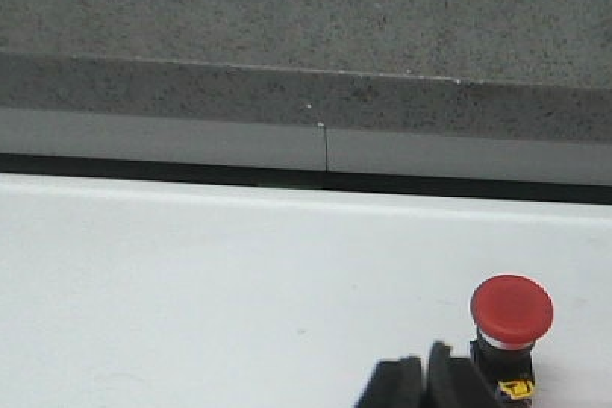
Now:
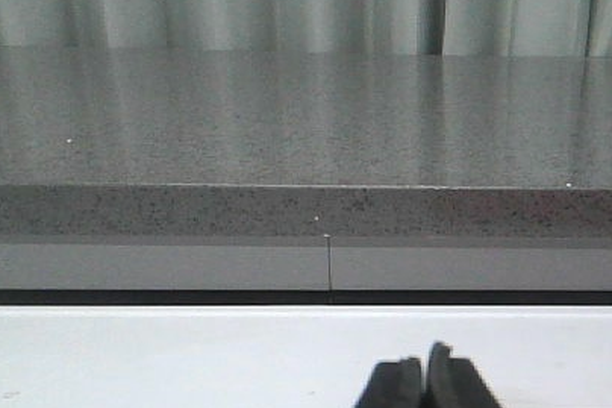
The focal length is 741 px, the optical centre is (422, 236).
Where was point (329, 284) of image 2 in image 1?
[324, 165]
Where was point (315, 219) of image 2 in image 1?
[307, 106]
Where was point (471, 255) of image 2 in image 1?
[493, 150]
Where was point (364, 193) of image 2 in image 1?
[366, 81]
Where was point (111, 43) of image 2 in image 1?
out of view
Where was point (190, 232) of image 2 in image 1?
[156, 112]
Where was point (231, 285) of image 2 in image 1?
[210, 165]
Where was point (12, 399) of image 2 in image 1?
out of view
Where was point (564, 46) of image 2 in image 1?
out of view
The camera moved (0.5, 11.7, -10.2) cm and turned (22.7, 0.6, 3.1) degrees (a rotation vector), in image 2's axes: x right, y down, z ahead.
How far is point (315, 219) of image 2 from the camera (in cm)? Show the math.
Match in image 1: (307, 106)
Lens distortion: small
Without the rotation = (307, 106) rotated by (-22.7, -0.6, -3.1) degrees = (299, 410)
Shift in y = 410 - 219 = 191 px
Pixels from centre = 410 - 236 = 174 px
Depth = (focal length * move down - pixels from centre * move ahead) / shift = (741 * 11.7 - 174 * (-10.2)) / 191 = (8669.7 - (-1774.8)) / 191 = 10444.5 / 191 = 54.7 cm
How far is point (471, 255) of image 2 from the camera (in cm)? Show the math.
Match in image 1: (493, 150)
Lens distortion: small
Without the rotation = (493, 150) rotated by (-22.7, -0.6, -3.1) degrees = (491, 446)
Shift in y = 446 - 255 = 191 px
Pixels from centre = 446 - 236 = 210 px
Depth = (focal length * move down - pixels from centre * move ahead) / shift = (741 * 11.7 - 210 * (-10.2)) / 191 = (8669.7 - (-2142)) / 191 = 10811.7 / 191 = 56.6 cm
